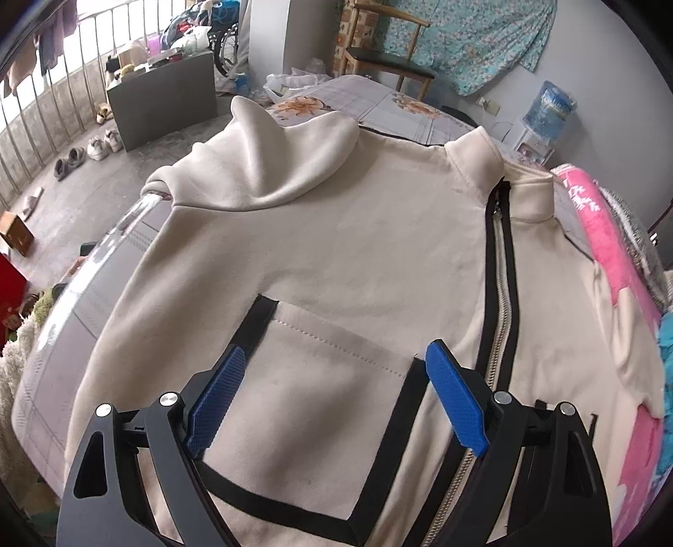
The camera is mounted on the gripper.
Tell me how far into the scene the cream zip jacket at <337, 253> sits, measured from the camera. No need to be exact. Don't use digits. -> one hundred eighty-three millimetres
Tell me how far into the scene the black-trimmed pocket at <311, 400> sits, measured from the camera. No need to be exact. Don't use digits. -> one hundred thirty-two millimetres
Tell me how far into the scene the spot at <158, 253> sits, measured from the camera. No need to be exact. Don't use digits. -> one hundred forty-eight millimetres
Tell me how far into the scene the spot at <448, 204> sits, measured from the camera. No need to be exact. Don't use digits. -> two hundred forty-three millimetres
